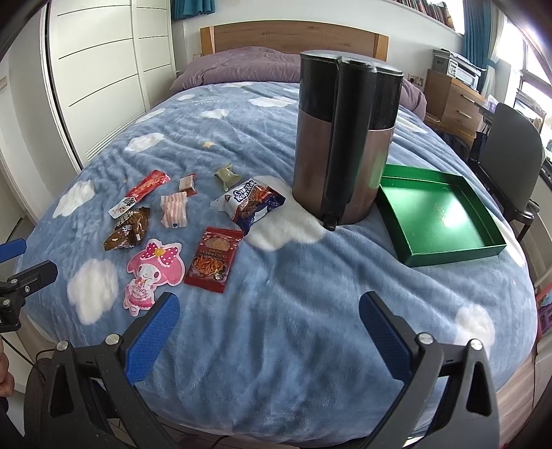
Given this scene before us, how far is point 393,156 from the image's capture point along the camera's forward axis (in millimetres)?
435

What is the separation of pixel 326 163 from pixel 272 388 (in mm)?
265

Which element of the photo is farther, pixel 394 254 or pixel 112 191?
pixel 112 191

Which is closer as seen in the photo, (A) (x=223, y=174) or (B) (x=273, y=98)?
(A) (x=223, y=174)

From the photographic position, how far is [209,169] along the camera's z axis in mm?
390

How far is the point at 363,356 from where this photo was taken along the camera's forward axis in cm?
17.8

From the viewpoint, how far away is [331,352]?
7.41 inches

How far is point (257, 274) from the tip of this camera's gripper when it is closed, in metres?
0.130

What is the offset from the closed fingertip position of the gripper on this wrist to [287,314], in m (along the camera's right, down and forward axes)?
(0.019, 0.053, 0.088)

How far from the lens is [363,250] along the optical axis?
10.43 inches

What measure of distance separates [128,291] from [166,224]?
120mm

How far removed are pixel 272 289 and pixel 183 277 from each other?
0.115 metres

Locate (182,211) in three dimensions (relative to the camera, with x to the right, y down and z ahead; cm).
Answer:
(-13.7, -3.1, 31.2)

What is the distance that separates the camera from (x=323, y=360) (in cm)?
18.6

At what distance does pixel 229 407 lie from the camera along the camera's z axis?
0.163m

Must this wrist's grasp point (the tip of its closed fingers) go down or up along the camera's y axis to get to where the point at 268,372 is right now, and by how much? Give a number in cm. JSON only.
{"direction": "down", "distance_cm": 10.8}

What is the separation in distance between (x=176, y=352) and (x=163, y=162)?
1.294 feet

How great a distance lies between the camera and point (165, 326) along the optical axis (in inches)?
3.57

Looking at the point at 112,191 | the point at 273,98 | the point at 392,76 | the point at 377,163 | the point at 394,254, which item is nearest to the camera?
the point at 392,76

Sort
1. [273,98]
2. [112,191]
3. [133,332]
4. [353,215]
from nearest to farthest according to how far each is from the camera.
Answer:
[133,332] < [353,215] < [112,191] < [273,98]

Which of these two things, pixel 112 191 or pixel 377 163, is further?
pixel 112 191

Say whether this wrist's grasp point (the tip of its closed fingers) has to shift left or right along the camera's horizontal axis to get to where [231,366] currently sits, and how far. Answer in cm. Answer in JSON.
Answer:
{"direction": "left", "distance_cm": 4.1}

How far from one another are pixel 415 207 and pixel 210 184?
1.261ft

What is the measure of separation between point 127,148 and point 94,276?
0.437 m

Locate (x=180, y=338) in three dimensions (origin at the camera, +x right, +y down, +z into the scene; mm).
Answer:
(-101, 121, 203)

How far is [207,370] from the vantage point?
0.183 m

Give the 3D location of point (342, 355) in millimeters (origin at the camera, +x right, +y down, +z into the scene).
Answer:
(76, 129, 184)
